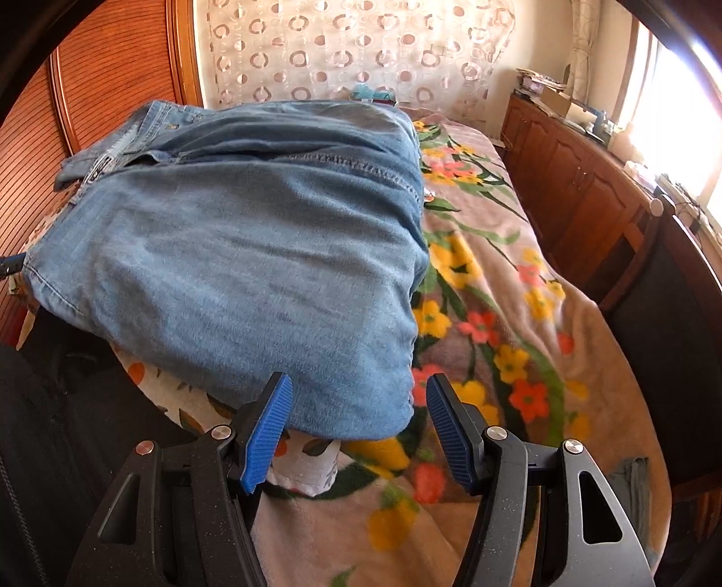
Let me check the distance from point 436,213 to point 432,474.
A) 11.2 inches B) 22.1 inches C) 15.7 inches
B
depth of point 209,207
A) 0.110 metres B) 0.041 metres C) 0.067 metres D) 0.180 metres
D
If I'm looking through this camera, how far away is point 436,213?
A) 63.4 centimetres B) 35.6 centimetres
A
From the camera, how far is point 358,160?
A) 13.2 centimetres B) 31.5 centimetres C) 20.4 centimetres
C
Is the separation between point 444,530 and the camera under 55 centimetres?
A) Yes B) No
A
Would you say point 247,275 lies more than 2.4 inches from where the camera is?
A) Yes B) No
A
